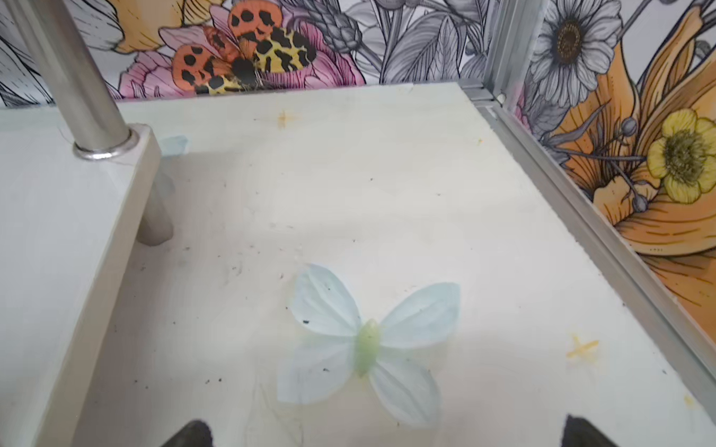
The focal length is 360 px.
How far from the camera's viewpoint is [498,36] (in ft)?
1.41

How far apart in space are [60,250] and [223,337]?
8.3 centimetres

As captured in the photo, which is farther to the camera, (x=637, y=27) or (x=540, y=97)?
(x=540, y=97)

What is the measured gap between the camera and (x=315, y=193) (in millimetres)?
287

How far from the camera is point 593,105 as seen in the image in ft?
1.10

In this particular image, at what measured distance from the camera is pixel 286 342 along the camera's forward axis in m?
0.20

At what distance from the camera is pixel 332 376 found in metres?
0.19

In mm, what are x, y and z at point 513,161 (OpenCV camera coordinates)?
(142, -52, 315)

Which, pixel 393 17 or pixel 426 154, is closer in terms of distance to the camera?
pixel 426 154

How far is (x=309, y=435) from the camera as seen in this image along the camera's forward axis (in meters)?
0.17

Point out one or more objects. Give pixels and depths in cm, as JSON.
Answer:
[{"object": "pale blue printed butterfly", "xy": [365, 340], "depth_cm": 20.1}]

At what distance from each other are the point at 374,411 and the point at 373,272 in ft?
0.27

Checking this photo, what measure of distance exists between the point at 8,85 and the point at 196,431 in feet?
1.53

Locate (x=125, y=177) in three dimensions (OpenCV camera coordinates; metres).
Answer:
(-0.117, -0.022, 0.194)

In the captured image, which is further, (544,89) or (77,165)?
(544,89)

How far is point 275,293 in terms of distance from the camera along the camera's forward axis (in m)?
0.22

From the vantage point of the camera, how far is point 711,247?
0.24 m

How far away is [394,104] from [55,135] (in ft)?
0.90
